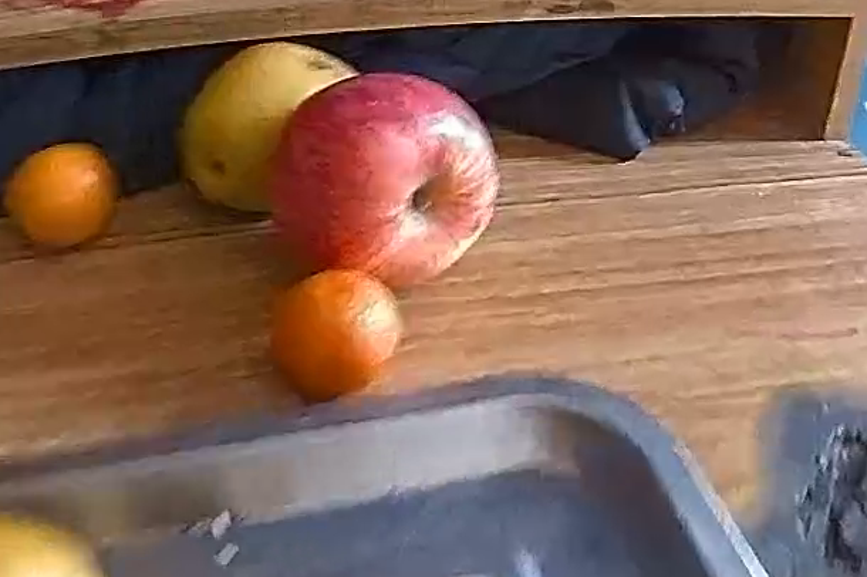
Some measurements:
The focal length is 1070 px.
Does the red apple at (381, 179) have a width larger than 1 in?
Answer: Yep.
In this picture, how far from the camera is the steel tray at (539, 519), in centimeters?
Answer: Roughly 25 cm.
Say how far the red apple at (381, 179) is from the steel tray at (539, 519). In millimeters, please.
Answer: Around 98 mm.
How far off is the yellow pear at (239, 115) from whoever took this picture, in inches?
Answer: Somewhere near 13 in.
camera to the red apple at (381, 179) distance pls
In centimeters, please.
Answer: Close to 28 cm.
